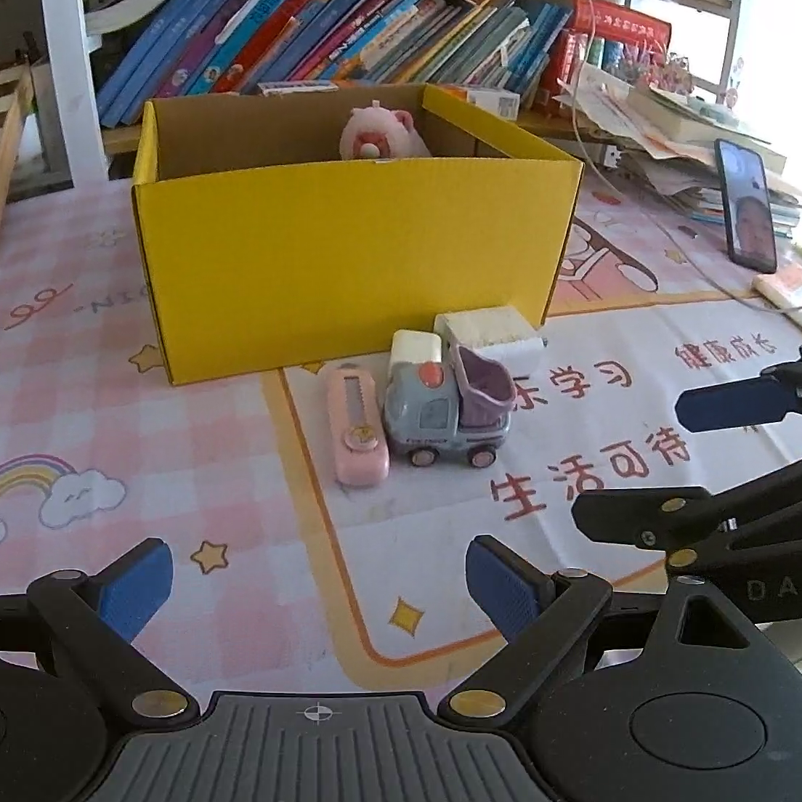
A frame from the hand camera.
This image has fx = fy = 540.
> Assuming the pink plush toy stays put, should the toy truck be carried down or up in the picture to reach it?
Up
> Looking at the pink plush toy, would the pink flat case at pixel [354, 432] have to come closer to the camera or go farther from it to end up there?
Farther
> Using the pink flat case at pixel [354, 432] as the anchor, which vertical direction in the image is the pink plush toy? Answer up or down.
Up
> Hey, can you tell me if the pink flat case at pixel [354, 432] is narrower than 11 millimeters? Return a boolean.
False
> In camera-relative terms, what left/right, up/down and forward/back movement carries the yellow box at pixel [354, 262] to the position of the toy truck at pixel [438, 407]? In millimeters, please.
35 millimeters right, then 73 millimeters down, then 29 millimeters back
